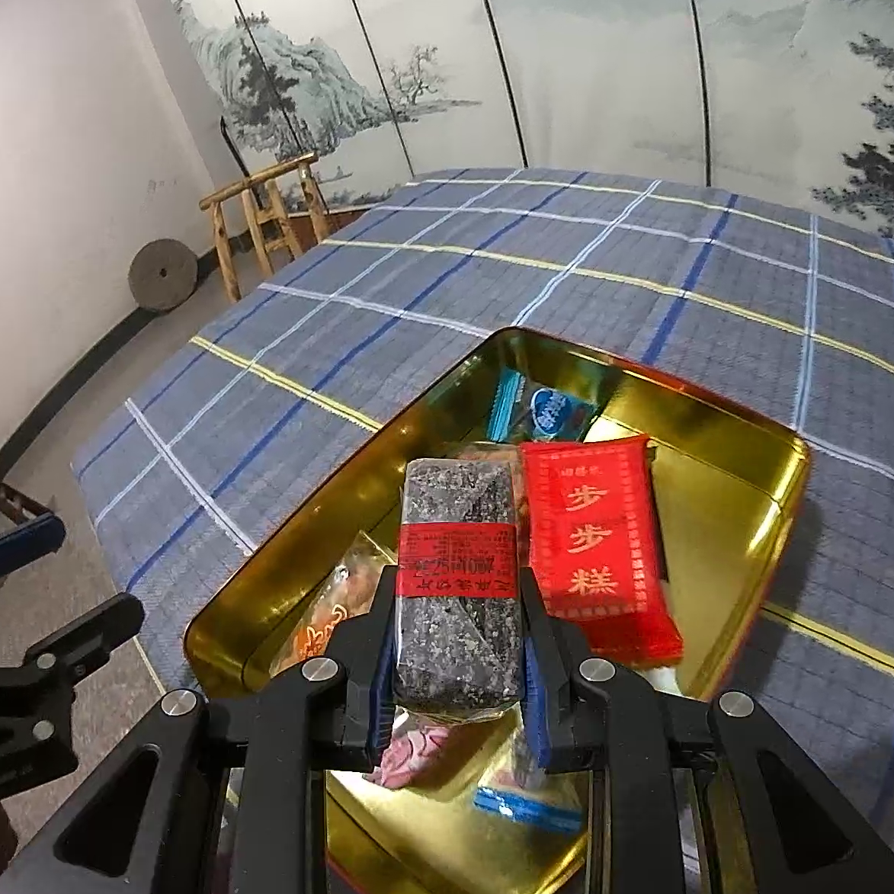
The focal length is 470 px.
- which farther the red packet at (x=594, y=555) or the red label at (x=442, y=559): red packet
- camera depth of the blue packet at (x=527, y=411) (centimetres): 25
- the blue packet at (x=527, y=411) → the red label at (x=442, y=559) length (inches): 6
